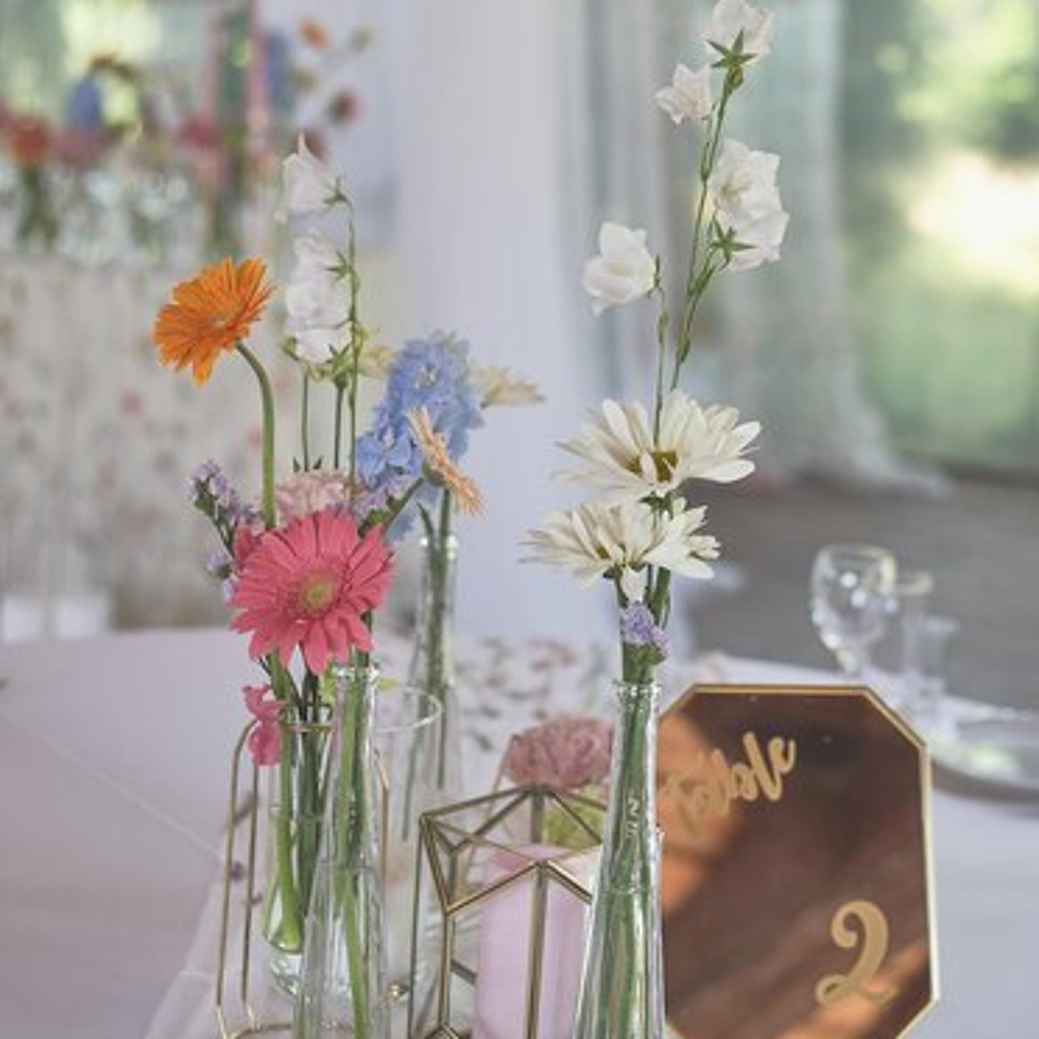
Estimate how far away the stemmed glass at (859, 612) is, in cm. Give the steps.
Opposite edges: (862, 545), (852, 679)
Real size ≈ 10.6 cm
Apparent size = √((862 - 852)² + (679 - 545)²) = 134 px
Focal length ≈ 2270 px
Distance = focal length × real size / apparent size = 2270 × 10.6 / 134 = 179.6 cm
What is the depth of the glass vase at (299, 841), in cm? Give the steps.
Opposite edges: (306, 721), (282, 992)
Real size ≈ 15.2 cm
Apparent size = √((306 - 282)² + (992 - 721)²) = 272 px
Distance = focal length × real size / apparent size = 2270 × 15.2 / 272 = 126.9 cm
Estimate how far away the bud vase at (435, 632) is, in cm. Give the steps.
Opposite edges: (439, 501), (441, 804)
Real size ≈ 19.7 cm
Apparent size = √((441 - 439)² + (804 - 501)²) = 303 px
Distance = focal length × real size / apparent size = 2270 × 19.7 / 303 = 147.6 cm
